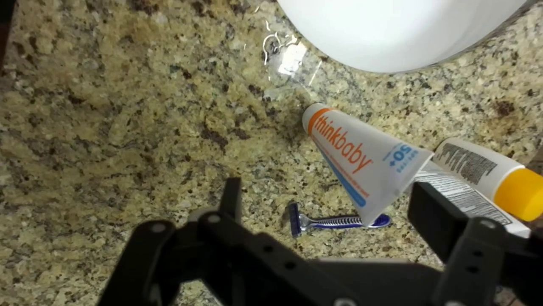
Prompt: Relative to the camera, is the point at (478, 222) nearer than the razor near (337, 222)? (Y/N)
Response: Y

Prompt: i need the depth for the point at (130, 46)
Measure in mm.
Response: It's roughly 273 mm from the lens.

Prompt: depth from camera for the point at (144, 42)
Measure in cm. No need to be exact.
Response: Maybe 27 cm.

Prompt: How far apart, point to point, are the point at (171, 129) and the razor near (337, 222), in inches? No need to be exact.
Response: About 8 in.

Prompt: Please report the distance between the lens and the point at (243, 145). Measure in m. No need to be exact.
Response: Somewhere near 0.32 m.

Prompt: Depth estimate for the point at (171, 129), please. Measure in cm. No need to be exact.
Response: Somewhere near 31 cm.

